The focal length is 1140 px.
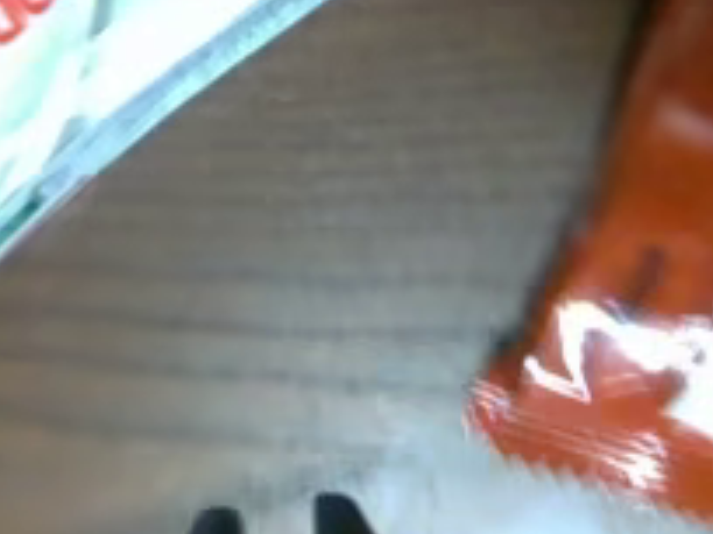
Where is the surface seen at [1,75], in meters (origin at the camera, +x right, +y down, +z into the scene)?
(-0.055, -0.030, 0.170)

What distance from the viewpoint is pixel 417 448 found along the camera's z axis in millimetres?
196

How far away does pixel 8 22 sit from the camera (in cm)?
16.8

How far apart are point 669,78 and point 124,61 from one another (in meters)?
0.078

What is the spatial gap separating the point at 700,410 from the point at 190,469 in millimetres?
89

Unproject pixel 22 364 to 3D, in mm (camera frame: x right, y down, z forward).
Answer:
(-63, 18, 210)

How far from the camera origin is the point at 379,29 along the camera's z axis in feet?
0.598

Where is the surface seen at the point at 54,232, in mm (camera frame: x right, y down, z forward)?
(-55, -6, 203)

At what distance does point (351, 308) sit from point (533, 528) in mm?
47

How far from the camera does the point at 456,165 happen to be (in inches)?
7.25

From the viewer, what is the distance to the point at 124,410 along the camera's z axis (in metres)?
0.207

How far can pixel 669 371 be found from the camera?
0.168 m

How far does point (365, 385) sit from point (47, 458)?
0.211 ft

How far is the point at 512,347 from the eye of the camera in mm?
186

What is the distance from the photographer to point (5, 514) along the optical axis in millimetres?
217

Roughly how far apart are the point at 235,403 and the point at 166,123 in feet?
0.166

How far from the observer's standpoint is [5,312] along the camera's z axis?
0.683 ft
